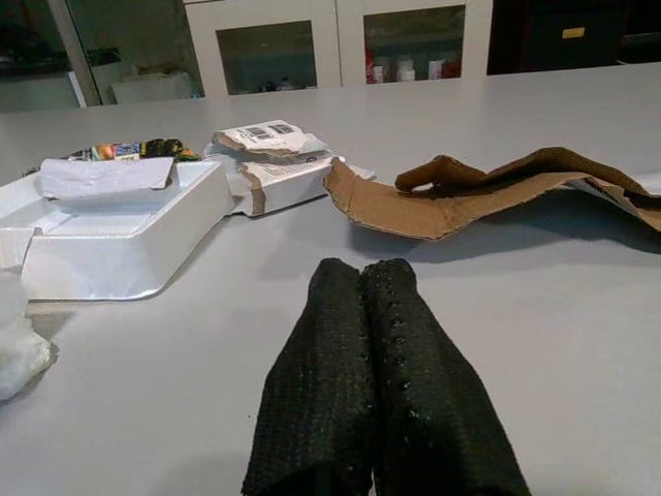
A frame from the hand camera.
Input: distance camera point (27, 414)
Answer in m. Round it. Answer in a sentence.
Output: Point (27, 414) has a depth from the camera of 0.15 metres.
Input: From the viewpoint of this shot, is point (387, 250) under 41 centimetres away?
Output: Yes
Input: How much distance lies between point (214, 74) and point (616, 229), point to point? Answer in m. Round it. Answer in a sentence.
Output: Point (214, 74) and point (616, 229) sit about 1.03 metres from each other.
